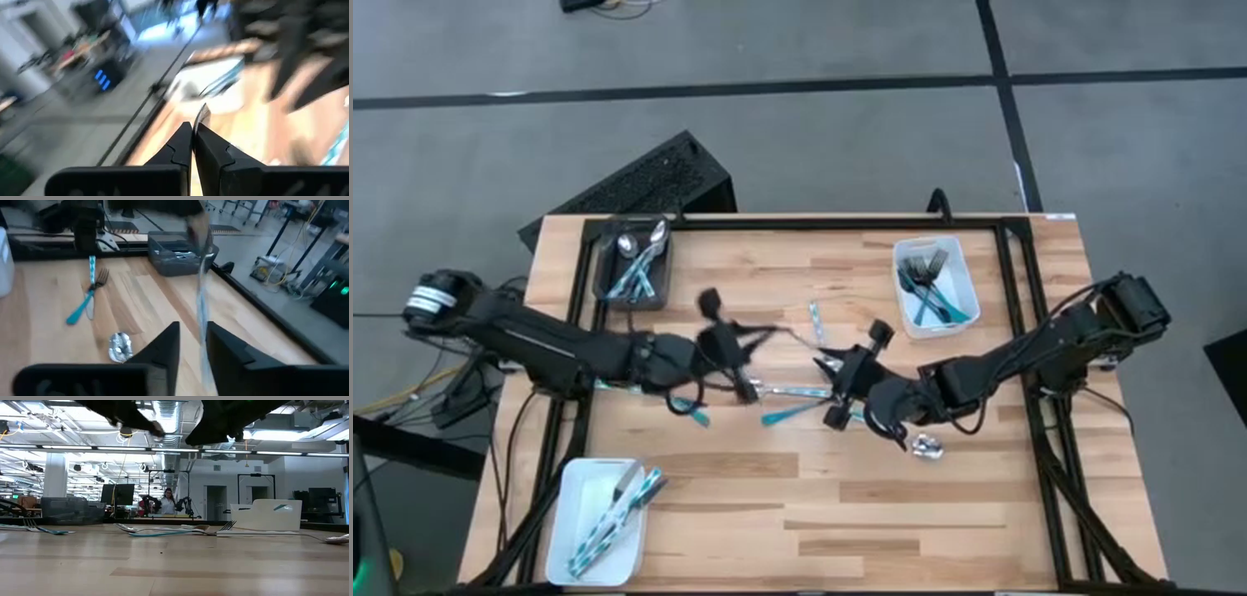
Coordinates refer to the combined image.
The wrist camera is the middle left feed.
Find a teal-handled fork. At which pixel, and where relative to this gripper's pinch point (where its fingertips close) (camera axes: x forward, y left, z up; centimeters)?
(90,293), offset (27.3, 19.9, 2.9)

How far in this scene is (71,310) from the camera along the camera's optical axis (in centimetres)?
33.7

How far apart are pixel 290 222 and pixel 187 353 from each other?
11.075 feet

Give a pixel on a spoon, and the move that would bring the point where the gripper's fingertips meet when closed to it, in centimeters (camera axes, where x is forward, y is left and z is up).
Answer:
[120, 347], offset (17.2, 10.1, -6.0)

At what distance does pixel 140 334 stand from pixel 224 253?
3.090 m

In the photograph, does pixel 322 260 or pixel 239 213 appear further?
pixel 239 213

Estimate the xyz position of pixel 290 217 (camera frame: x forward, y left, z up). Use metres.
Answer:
(2.622, -1.695, 1.215)

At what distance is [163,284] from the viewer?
47.6 cm

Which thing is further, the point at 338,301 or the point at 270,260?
the point at 270,260

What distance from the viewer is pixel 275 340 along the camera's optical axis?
0.399 metres

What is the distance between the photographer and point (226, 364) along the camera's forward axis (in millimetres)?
73

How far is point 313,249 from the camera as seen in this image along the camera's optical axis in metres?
2.644

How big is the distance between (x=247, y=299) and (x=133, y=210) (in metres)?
0.421

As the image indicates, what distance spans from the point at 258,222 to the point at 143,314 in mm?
5593

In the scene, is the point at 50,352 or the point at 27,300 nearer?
the point at 50,352

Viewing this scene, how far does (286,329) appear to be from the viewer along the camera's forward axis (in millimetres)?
423

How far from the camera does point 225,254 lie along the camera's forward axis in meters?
3.131

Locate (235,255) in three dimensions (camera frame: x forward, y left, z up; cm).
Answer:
(318.3, -103.7, 76.3)

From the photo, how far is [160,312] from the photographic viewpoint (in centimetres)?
38.7
